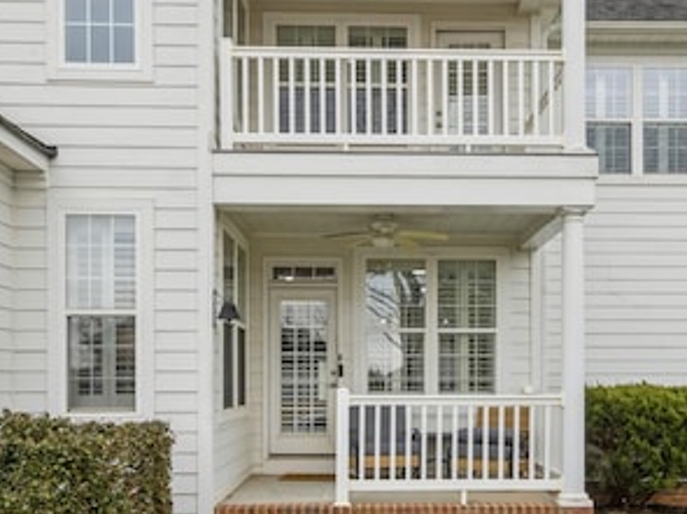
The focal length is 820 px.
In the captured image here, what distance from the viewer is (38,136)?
7.44 metres

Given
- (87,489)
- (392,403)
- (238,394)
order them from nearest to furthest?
(87,489) < (392,403) < (238,394)

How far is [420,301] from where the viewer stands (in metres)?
9.50

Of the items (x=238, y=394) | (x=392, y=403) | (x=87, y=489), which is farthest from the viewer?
(x=238, y=394)

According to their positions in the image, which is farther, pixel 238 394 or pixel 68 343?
pixel 238 394

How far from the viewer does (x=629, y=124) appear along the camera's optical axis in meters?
9.82

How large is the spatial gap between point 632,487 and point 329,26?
20.2ft

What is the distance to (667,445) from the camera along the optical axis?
27.4ft

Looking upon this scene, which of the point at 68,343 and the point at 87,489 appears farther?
the point at 68,343

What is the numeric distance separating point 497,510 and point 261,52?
4.60m

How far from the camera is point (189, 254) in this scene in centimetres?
743

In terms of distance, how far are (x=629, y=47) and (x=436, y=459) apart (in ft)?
18.4

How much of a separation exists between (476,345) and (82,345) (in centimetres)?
439

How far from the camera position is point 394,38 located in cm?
963

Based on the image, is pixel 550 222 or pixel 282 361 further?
pixel 282 361

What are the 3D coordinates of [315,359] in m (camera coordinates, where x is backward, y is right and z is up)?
(-9.59, -0.32, -1.21)

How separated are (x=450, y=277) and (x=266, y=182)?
3.05 m

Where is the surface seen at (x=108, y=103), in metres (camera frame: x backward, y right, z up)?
(-7.49, -2.10, 1.37)

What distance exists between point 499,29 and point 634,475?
5259mm

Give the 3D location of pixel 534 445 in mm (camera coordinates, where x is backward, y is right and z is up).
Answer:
(-7644, 1821, -1798)

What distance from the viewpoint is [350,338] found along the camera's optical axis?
947 cm

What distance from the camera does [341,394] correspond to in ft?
23.4

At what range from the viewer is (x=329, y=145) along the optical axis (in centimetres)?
790
